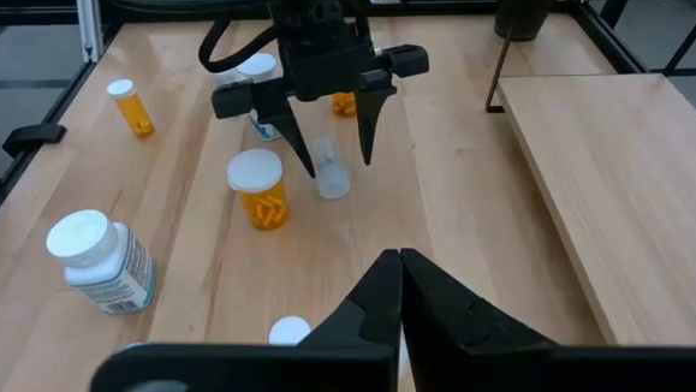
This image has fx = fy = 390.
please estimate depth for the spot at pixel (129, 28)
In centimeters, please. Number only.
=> 61.5
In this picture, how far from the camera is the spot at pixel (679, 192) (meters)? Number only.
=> 0.325
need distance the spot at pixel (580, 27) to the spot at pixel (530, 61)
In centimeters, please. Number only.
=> 14.4
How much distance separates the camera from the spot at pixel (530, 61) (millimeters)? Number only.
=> 534
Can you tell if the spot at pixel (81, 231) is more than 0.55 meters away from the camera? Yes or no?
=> No
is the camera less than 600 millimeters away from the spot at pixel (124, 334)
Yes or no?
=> Yes
